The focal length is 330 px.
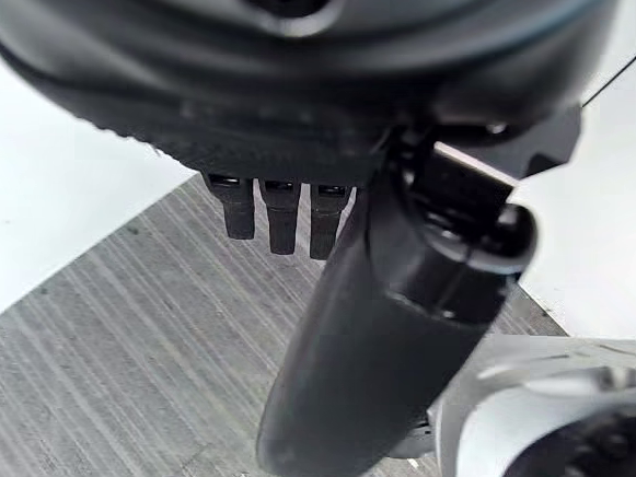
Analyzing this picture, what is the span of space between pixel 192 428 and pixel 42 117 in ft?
1.677

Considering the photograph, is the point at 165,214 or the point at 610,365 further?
the point at 165,214

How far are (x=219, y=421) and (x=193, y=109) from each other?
64.6 centimetres

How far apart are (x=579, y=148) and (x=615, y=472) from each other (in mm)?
437

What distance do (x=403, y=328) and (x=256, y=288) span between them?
0.596m

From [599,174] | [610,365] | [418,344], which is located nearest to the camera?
[418,344]

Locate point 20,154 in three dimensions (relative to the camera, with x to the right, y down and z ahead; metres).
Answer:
(-0.365, -0.102, 0.433)

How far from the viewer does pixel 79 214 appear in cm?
56.8

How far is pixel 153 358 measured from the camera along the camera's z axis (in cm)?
60.4

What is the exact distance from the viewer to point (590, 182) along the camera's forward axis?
400 mm

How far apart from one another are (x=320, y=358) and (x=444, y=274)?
1.36 inches

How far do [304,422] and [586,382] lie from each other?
7.2cm

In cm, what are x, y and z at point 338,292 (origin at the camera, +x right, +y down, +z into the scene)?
(0.4, 1.1, 6.5)

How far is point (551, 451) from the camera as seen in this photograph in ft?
0.228

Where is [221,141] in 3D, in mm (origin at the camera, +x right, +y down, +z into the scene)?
(-17, -17, 62)

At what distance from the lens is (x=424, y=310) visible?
5.6 centimetres

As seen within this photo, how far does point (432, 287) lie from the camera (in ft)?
0.175

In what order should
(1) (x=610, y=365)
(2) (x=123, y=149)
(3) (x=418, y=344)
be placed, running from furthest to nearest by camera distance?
(2) (x=123, y=149) → (1) (x=610, y=365) → (3) (x=418, y=344)

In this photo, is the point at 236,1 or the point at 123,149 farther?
the point at 123,149

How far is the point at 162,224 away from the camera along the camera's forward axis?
2.178 ft

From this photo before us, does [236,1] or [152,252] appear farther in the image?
[152,252]

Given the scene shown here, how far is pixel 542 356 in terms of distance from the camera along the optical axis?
0.099 metres

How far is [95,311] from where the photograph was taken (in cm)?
62.1
